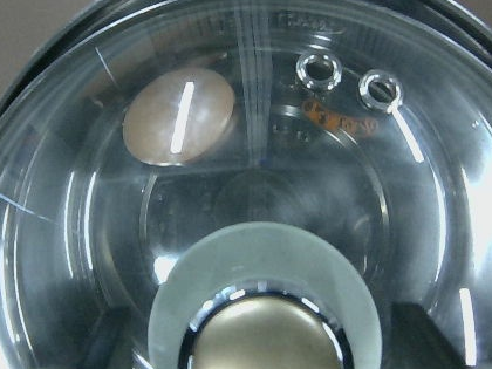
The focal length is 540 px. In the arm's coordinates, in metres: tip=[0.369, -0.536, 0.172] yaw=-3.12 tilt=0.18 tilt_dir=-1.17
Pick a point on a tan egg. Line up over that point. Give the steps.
Tan egg: at (177, 117)
Spot straight below the gripper: (258, 326)
Offset right in the picture ≈ -0.037 m
Offset up in the picture ≈ 0.071 m
Picture right, in the arm's axes = (cos(yaw), sin(yaw)) = (cos(-3.12), sin(-3.12)) = (-1.000, -0.022)
Picture up, in the arm's axes = (-sin(yaw), cos(yaw)) = (0.022, -1.000)
Move = offset right * picture right + offset up * picture up = -0.037 * (-1.000, -0.022) + 0.071 * (0.022, -1.000) = (0.039, -0.070) m
New position = tip + move = (0.369, -0.536) + (0.039, -0.070) = (0.408, -0.606) m
Distance to move = sqrt(0.039^2 + (-0.070)^2) = 0.080 m
Already lined up (within 0.02 m)? 0.080 >= 0.02, so no
